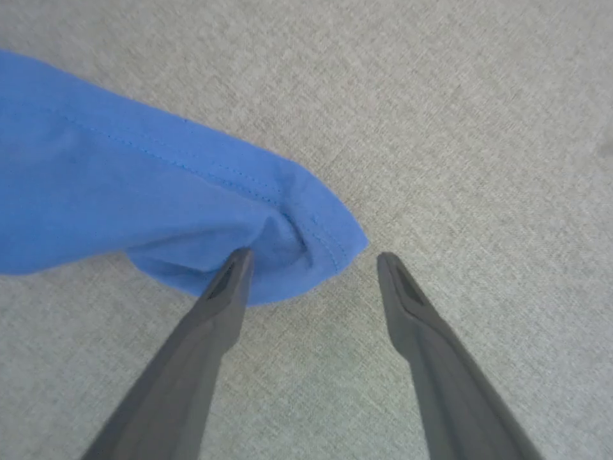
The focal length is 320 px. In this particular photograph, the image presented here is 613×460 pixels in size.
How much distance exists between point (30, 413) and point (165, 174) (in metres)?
0.098

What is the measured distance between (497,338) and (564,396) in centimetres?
4.2

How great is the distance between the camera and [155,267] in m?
0.110

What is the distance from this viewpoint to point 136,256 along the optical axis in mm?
108

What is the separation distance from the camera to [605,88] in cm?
14.6

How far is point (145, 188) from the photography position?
0.339ft

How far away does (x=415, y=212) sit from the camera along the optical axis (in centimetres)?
12.6

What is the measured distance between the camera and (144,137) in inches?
4.15

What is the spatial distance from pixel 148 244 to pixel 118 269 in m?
0.018

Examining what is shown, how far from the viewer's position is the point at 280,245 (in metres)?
0.111

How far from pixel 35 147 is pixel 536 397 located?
21.0 centimetres

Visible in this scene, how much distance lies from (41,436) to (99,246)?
0.074m

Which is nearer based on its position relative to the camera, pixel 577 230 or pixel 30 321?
pixel 30 321

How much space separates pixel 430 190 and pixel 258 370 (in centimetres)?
9.7

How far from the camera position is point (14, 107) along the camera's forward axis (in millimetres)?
97

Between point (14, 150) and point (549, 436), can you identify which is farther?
point (549, 436)

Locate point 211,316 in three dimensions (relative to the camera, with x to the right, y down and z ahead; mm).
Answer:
(-23, 21, 75)

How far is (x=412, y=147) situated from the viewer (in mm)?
127

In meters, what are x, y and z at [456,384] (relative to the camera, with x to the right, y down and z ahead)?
(0.031, 0.032, 0.066)

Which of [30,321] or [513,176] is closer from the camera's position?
[30,321]

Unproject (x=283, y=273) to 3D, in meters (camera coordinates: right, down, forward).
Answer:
(-0.008, 0.016, 0.112)
